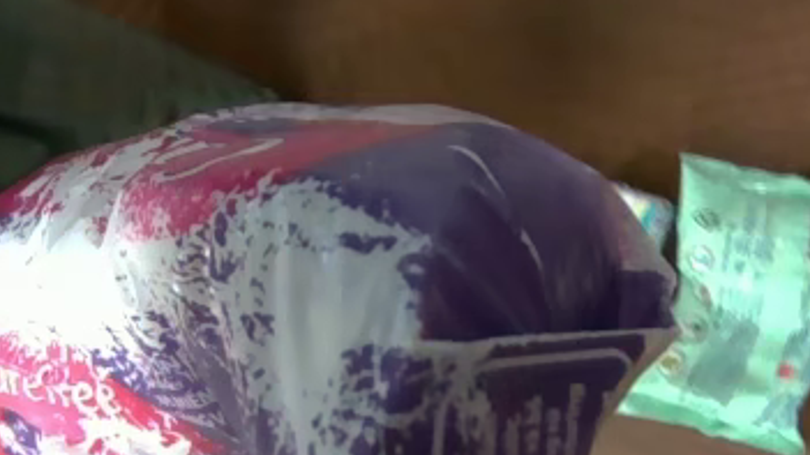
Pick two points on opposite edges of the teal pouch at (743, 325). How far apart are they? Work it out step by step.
Physical size ≈ 11.4 cm
Edge pixels: (715, 435), (783, 176)
Size in the image = √((783 − 715)² + (435 − 176)²) = 268 px
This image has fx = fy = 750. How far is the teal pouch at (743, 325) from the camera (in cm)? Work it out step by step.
Distance from the camera = focal length × physical size / size in the image = 750 × 11.4 / 268 = 31.9 cm
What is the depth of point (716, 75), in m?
0.380
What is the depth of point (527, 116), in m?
0.473
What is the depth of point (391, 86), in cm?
58.5
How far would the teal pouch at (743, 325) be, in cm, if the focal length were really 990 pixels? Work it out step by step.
Distance from the camera = focal length × physical size / size in the image = 990 × 11.4 / 268 = 42.1 cm
